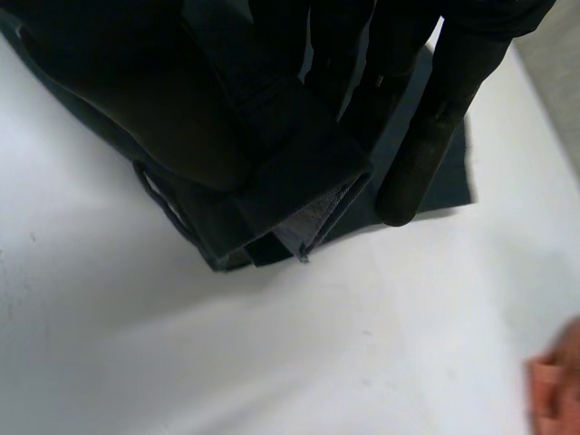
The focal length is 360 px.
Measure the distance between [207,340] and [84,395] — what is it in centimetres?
6.5

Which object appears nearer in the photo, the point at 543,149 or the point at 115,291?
the point at 115,291

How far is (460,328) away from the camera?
325 millimetres

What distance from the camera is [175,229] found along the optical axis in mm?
218

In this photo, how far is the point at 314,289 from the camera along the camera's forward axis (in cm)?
25.8

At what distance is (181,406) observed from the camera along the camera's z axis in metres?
0.189

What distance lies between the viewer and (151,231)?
0.211 meters

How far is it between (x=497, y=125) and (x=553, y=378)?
334 mm

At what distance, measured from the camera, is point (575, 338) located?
15.40 inches

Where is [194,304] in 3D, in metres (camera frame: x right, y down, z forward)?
(-0.055, 0.053, 0.211)

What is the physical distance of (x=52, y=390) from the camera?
16.4cm

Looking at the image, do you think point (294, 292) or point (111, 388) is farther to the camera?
point (294, 292)

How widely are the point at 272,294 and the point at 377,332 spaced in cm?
9.5

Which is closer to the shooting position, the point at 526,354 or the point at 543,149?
the point at 526,354

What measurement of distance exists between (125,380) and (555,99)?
0.769m

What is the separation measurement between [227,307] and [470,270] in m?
0.264

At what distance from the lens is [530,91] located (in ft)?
2.086

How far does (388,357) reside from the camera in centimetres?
27.2

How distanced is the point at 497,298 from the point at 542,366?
0.070 metres

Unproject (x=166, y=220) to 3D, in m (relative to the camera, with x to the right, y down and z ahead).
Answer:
(-0.074, 0.004, 0.218)

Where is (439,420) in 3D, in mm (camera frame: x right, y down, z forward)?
(120, 162, 278)

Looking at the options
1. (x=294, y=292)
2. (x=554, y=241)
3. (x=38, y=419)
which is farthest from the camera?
(x=554, y=241)

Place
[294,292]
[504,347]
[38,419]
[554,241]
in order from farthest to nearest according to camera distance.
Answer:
[554,241] > [504,347] > [294,292] > [38,419]
